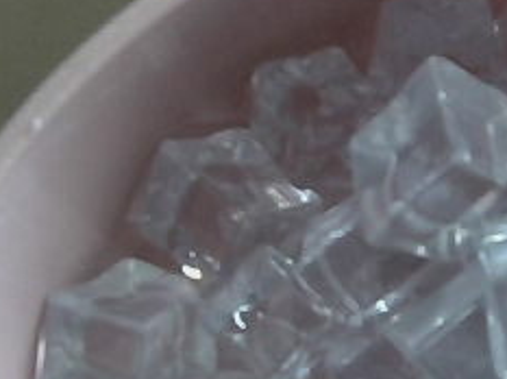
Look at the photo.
The span of the ice seen at (214,197) from edge to edge is 1.0 inches.
